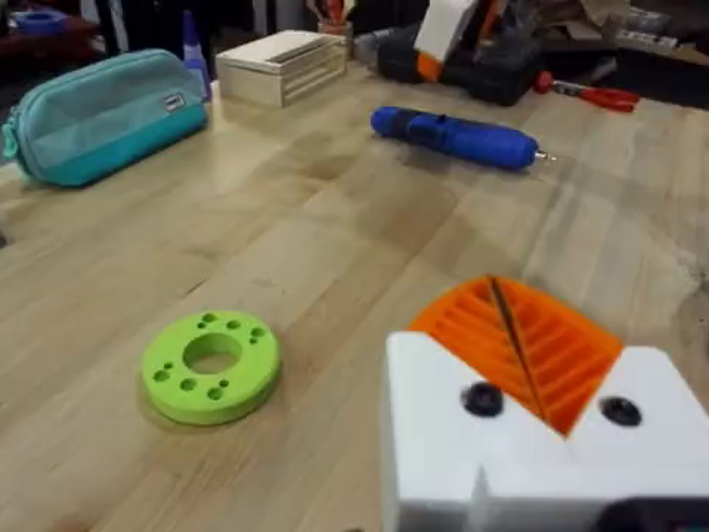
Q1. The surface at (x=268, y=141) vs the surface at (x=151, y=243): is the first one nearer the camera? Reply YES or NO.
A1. NO

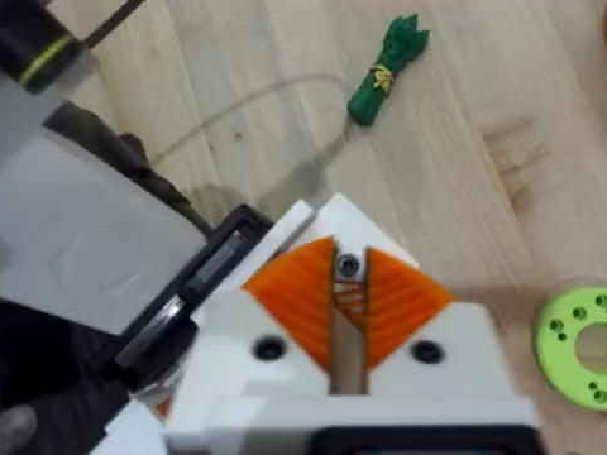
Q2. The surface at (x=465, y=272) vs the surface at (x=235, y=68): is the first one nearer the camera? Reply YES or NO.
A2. YES

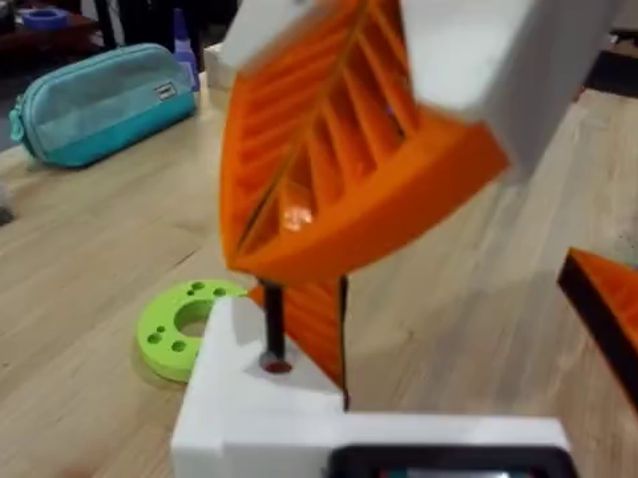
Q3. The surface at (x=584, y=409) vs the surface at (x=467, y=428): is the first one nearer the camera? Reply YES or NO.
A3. NO

